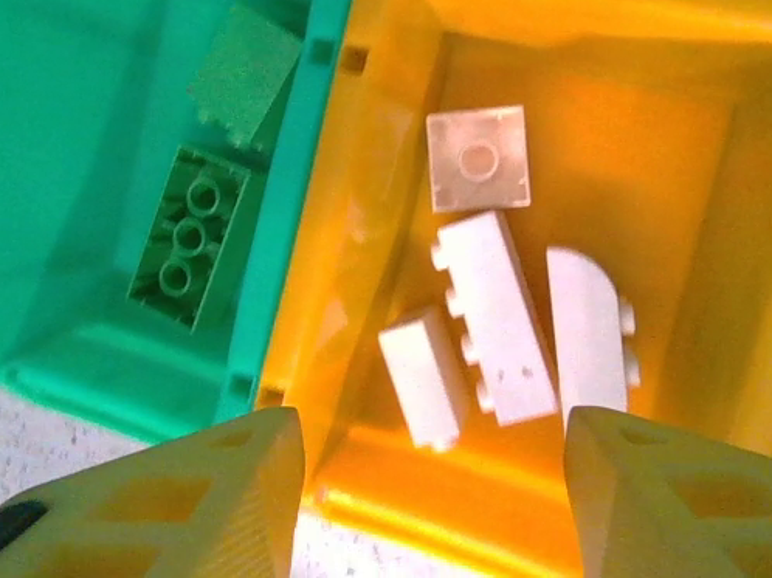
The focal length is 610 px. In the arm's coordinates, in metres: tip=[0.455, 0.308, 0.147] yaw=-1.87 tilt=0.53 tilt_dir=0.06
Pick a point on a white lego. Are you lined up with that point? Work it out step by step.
White lego: pixel (489, 295)
Where the gripper would land: (495, 335)
Gap right in the picture ≈ -0.001 m
Gap up in the picture ≈ 0.012 m
Picture right, in the arm's axes = (cos(yaw), sin(yaw)) = (cos(-1.87), sin(-1.87)) = (-0.295, -0.956)
Picture up, in the arm's axes = (-sin(yaw), cos(yaw)) = (0.956, -0.295)
Move = gap right × picture right + gap up × picture up = -0.001 × (-0.295, -0.956) + 0.012 × (0.956, -0.295) = (0.012, -0.003) m
Target = tip + move = (0.455, 0.308) + (0.012, -0.003) = (0.467, 0.305) m
Length of the move = √(0.012² + (-0.003)²) = 0.012 m
Lined up (within 0.02 m)? 0.012 < 0.02, so yes
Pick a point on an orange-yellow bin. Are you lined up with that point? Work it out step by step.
Orange-yellow bin: pixel (703, 109)
Where the gripper would land: (495, 335)
Gap right in the picture ≈ 0.069 m
Gap up in the picture ≈ 0.072 m
Picture right, in the arm's axes = (cos(yaw), sin(yaw)) = (cos(-1.87), sin(-1.87)) = (-0.295, -0.956)
Picture up, in the arm's axes = (-sin(yaw), cos(yaw)) = (0.956, -0.295)
Move = gap right × picture right + gap up × picture up = 0.069 × (-0.295, -0.956) + 0.072 × (0.956, -0.295) = (0.048, -0.087) m
Target = tip + move = (0.455, 0.308) + (0.048, -0.087) = (0.503, 0.221) m
Length of the move = √(0.048² + (-0.087)²) = 0.099 m
Lined up (within 0.02 m)? 0.099 ≥ 0.02, so no
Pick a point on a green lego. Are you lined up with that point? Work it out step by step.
Green lego: pixel (241, 90)
Where the gripper would land: (495, 335)
Gap right in the picture ≈ -0.084 m
Gap up in the picture ≈ 0.081 m
Picture right, in the arm's axes = (cos(yaw), sin(yaw)) = (cos(-1.87), sin(-1.87)) = (-0.295, -0.956)
Picture up, in the arm's axes = (-sin(yaw), cos(yaw)) = (0.956, -0.295)
Move = gap right × picture right + gap up × picture up = -0.084 × (-0.295, -0.956) + 0.081 × (0.956, -0.295) = (0.102, 0.056) m
Target = tip + move = (0.455, 0.308) + (0.102, 0.056) = (0.557, 0.364) m
Length of the move = √(0.102² + 0.056²) = 0.116 m
Lined up (within 0.02 m)? 0.116 ≥ 0.02, so no
